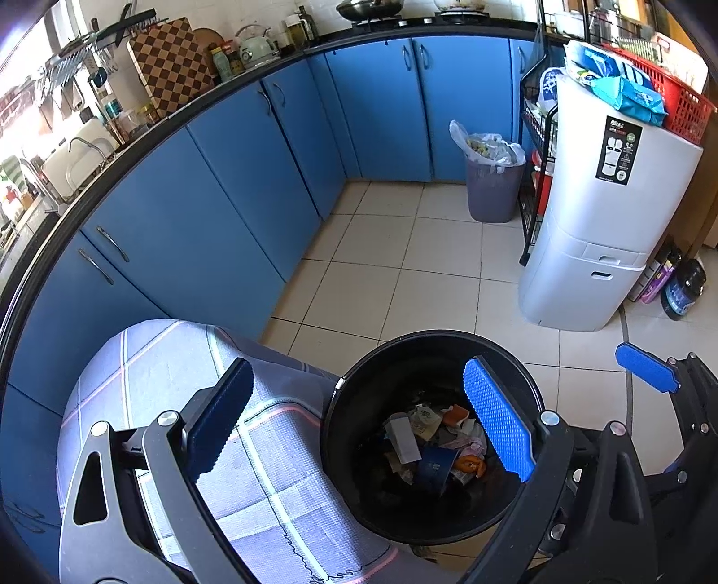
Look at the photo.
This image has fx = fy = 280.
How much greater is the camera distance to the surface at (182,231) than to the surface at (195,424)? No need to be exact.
about 526 mm
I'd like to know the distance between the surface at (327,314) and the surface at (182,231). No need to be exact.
about 559 mm
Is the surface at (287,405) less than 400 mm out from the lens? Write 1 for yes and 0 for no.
1
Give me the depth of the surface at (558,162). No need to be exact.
about 449 mm
